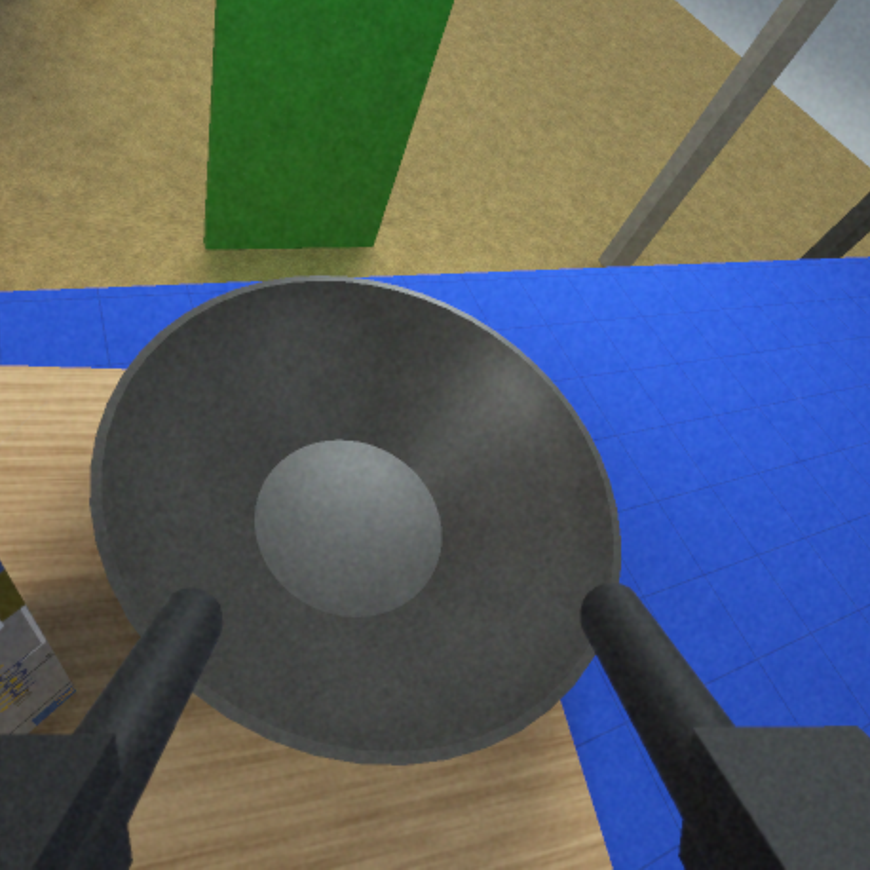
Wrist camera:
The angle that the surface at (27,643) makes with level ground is 90°.
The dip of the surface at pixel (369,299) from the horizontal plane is 56°.
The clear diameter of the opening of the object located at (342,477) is 22.1cm.
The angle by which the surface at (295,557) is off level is 0°.
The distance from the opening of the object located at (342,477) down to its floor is 6.0cm.
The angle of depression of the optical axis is 50°.
